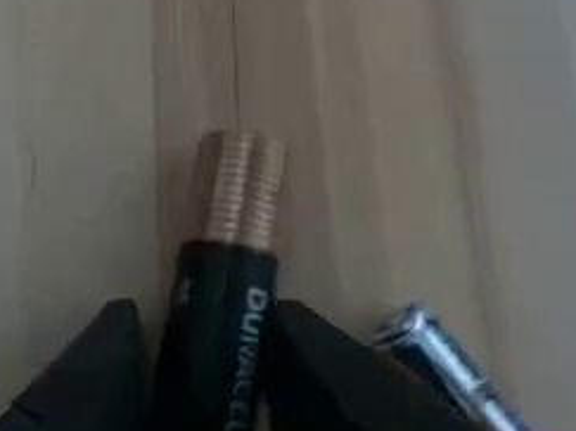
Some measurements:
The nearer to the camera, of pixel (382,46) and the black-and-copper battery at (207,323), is the black-and-copper battery at (207,323).
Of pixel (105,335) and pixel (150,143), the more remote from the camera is pixel (150,143).
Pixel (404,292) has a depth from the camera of twelve centimetres.
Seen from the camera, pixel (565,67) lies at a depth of fourteen centimetres.
